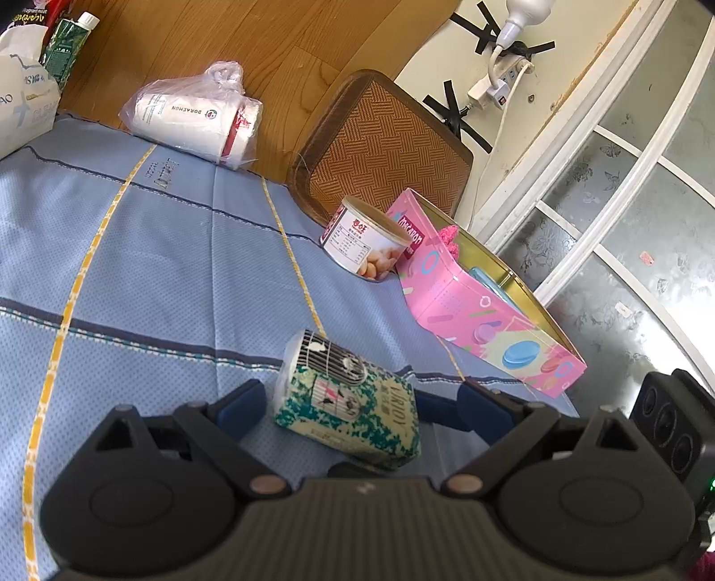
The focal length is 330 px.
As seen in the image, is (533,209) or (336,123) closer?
(336,123)

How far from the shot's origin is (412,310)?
0.326m

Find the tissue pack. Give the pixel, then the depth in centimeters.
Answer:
(349,409), 14.5 centimeters

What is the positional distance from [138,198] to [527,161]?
0.791 metres

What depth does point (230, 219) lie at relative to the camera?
0.849ft

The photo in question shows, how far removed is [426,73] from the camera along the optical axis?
465 millimetres

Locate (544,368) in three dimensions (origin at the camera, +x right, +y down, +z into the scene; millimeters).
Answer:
(225, 79, 373)

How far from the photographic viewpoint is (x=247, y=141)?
1.069ft

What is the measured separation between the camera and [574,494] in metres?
0.046

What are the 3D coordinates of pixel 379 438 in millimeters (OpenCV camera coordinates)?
(6, 61, 146)

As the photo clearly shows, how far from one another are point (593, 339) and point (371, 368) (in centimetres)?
57.8

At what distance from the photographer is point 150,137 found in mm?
283

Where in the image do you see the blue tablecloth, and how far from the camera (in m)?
[157, 268], 0.163 m

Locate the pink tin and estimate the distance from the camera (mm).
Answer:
[474,313], 315 mm

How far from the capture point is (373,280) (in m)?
0.330

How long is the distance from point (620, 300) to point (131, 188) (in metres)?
0.756

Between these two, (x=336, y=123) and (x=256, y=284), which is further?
(x=336, y=123)

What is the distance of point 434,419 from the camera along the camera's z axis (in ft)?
0.659

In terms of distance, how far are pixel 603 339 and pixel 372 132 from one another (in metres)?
0.570

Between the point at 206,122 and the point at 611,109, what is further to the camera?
the point at 611,109
